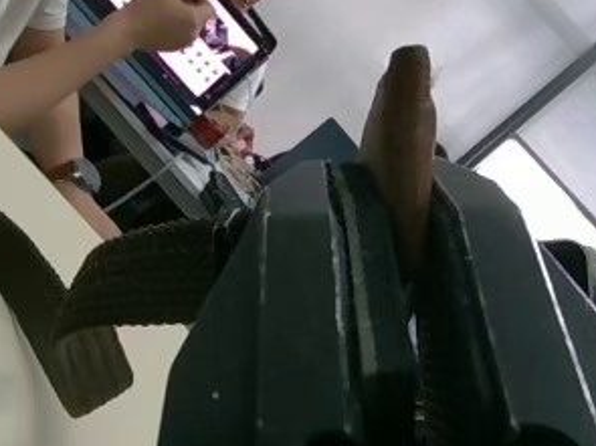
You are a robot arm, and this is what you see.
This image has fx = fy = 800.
**Please tell me the depth of pixel <554, 305> as seen from the camera. Tell me briefly.**
6.5 cm or so.

**Depth reading at pixel <174, 235>? Tell me briefly.**
Depth: 13.5 cm.

**how far away is pixel <3, 3> from the camera in this shot
Tell me briefly.**
78.3 cm, roughly.

